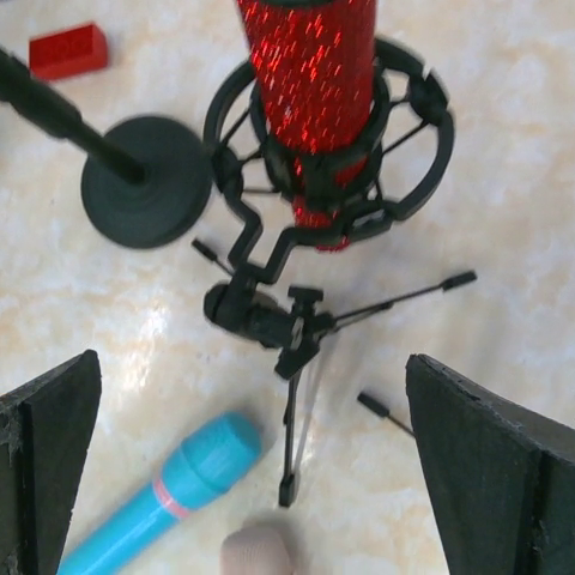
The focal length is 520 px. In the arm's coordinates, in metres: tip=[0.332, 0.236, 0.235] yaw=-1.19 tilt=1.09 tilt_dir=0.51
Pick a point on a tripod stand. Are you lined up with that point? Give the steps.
Tripod stand: at (242, 310)
Where the gripper would land if it went straight down: (298, 373)
Error right in the image ~ -0.012 m
Error up in the image ~ 0.020 m
Image right, in the arm's axes = (cos(yaw), sin(yaw)) = (cos(-1.19), sin(-1.19)) = (0.372, -0.928)
Image up, in the arm's axes = (-sin(yaw), cos(yaw)) = (0.928, 0.372)
Move = error right * image right + error up * image up = -0.012 * (0.372, -0.928) + 0.020 * (0.928, 0.372) = (0.014, 0.019) m
Goal = tip + move = (0.332, 0.236) + (0.014, 0.019) = (0.346, 0.255) m
Length of the move = sqrt(0.014**2 + 0.019**2) = 0.024 m
Lined up (within 0.02 m)? 0.024 >= 0.02, so no
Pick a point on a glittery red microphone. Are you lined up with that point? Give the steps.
Glittery red microphone: at (309, 35)
Where the gripper would land if it went straight down: (298, 373)
Error right in the image ~ 0.022 m
Error up in the image ~ 0.080 m
Image right, in the arm's axes = (cos(yaw), sin(yaw)) = (cos(-1.19), sin(-1.19)) = (0.372, -0.928)
Image up, in the arm's axes = (-sin(yaw), cos(yaw)) = (0.928, 0.372)
Move = error right * image right + error up * image up = 0.022 * (0.372, -0.928) + 0.080 * (0.928, 0.372) = (0.082, 0.009) m
Goal = tip + move = (0.332, 0.236) + (0.082, 0.009) = (0.414, 0.245) m
Length of the move = sqrt(0.082**2 + 0.009**2) = 0.082 m
Lined up (within 0.02 m)? 0.082 >= 0.02, so no
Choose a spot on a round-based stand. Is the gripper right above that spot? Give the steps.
Round-based stand: at (144, 212)
Where the gripper would land if it went straight down: (298, 373)
Error right in the image ~ -0.142 m
Error up in the image ~ 0.129 m
Image right, in the arm's axes = (cos(yaw), sin(yaw)) = (cos(-1.19), sin(-1.19)) = (0.372, -0.928)
Image up, in the arm's axes = (-sin(yaw), cos(yaw)) = (0.928, 0.372)
Move = error right * image right + error up * image up = -0.142 * (0.372, -0.928) + 0.129 * (0.928, 0.372) = (0.067, 0.180) m
Goal = tip + move = (0.332, 0.236) + (0.067, 0.180) = (0.399, 0.416) m
Length of the move = sqrt(0.067**2 + 0.180**2) = 0.192 m
Lined up (within 0.02 m)? 0.192 >= 0.02, so no
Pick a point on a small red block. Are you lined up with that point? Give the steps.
Small red block: at (70, 50)
Where the gripper would land if it went straight down: (298, 373)
Error right in the image ~ -0.214 m
Error up in the image ~ 0.276 m
Image right, in the arm's axes = (cos(yaw), sin(yaw)) = (cos(-1.19), sin(-1.19)) = (0.372, -0.928)
Image up, in the arm's axes = (-sin(yaw), cos(yaw)) = (0.928, 0.372)
Move = error right * image right + error up * image up = -0.214 * (0.372, -0.928) + 0.276 * (0.928, 0.372) = (0.177, 0.301) m
Goal = tip + move = (0.332, 0.236) + (0.177, 0.301) = (0.509, 0.537) m
Length of the move = sqrt(0.177**2 + 0.301**2) = 0.349 m
Lined up (within 0.02 m)? 0.349 >= 0.02, so no
